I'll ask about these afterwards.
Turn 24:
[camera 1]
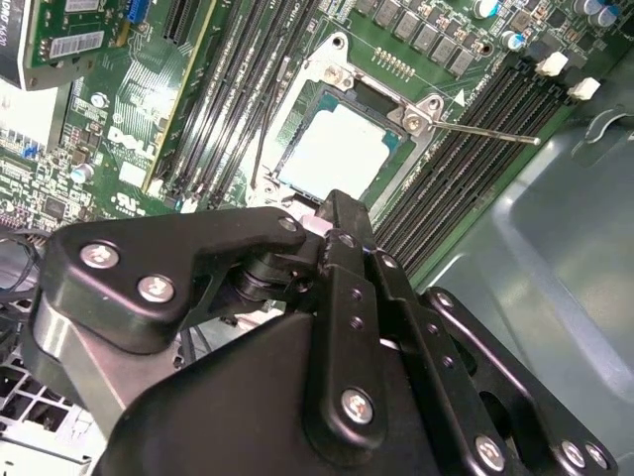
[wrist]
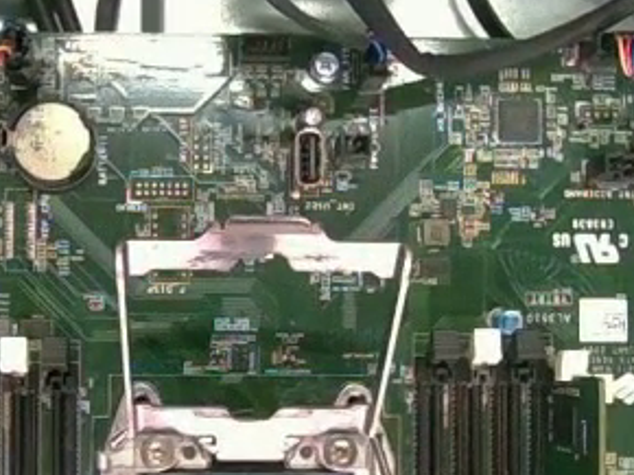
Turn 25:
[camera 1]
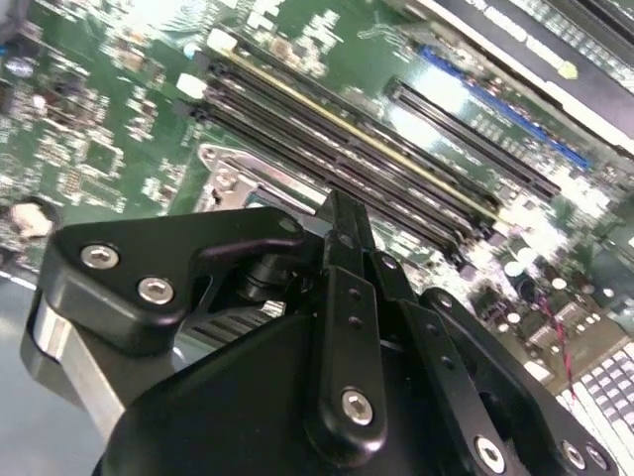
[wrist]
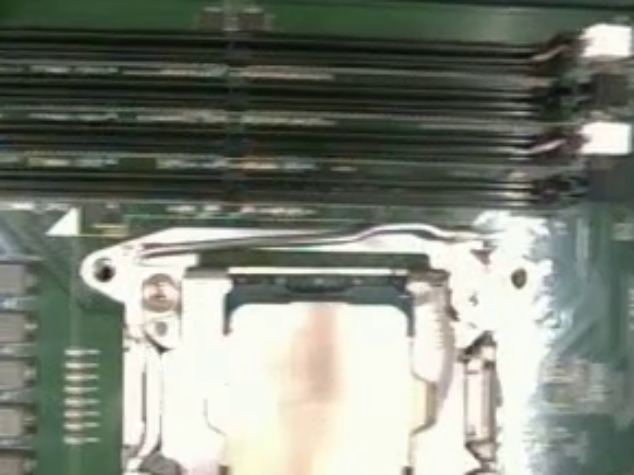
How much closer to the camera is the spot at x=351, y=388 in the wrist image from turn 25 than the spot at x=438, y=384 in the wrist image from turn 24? 3.5 centimetres
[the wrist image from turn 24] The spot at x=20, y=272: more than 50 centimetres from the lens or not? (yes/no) no
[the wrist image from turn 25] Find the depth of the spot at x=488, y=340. 20.0 centimetres
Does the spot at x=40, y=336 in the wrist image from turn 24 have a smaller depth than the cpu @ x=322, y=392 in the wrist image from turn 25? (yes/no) no
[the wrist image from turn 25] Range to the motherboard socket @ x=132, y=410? 18.7 centimetres
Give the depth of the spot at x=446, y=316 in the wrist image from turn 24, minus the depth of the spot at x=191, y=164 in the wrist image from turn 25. 3.8 centimetres
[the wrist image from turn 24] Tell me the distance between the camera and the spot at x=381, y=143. 23.8 centimetres
